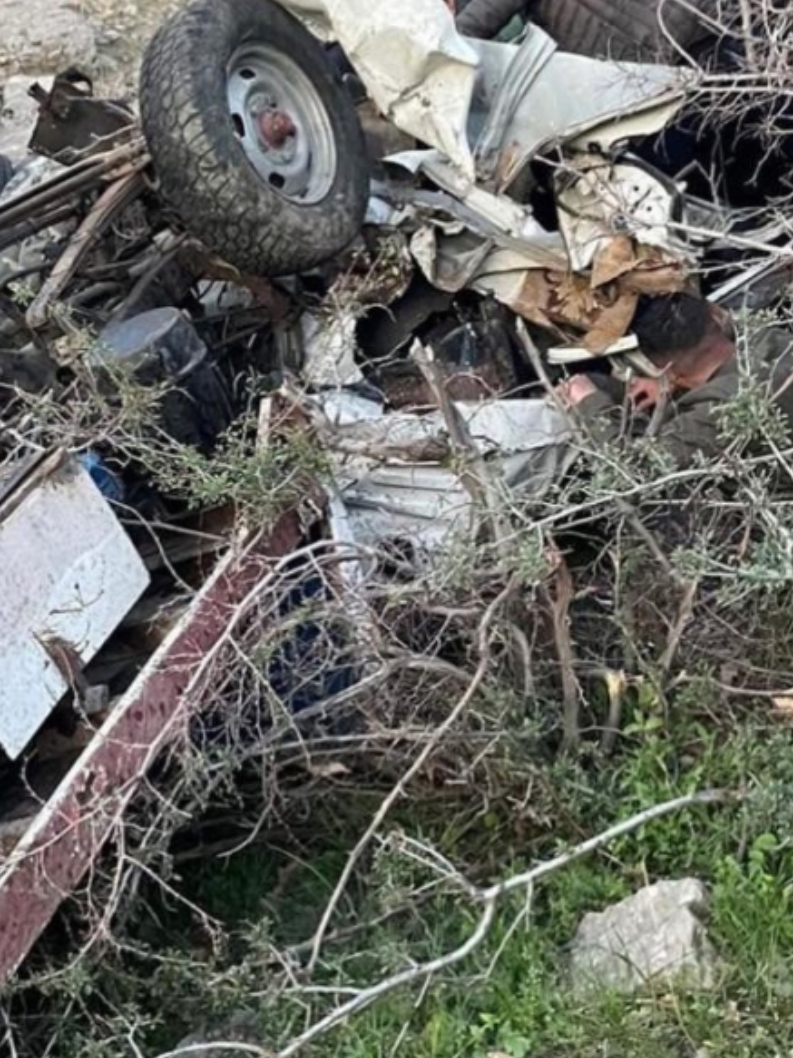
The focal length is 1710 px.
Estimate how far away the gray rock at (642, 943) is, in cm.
344.5
